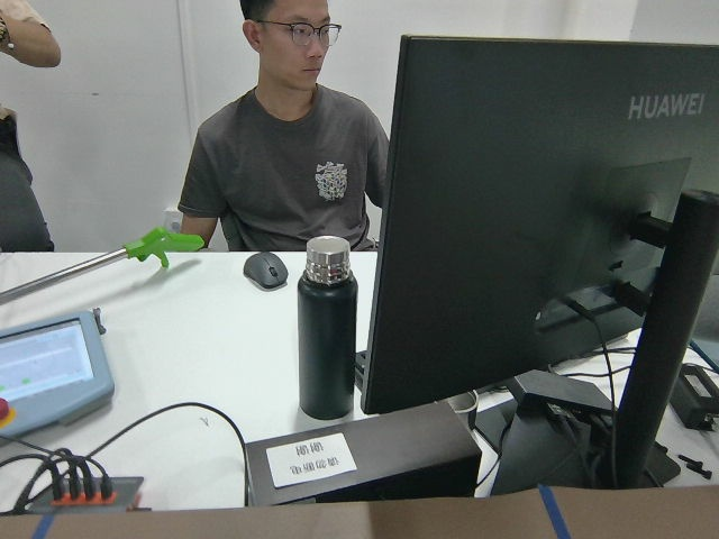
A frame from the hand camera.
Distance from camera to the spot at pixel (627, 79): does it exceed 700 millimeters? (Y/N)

N

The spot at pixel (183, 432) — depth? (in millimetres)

~625 millimeters

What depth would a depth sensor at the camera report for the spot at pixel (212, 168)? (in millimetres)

~1242 millimeters

